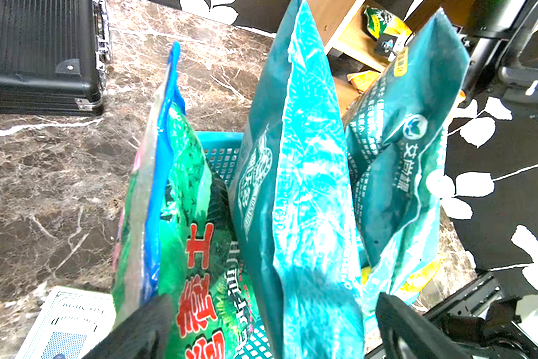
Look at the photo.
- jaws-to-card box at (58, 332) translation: Left: 20.9 centimeters, then down: 12.8 centimeters, then forward: 6.3 centimeters
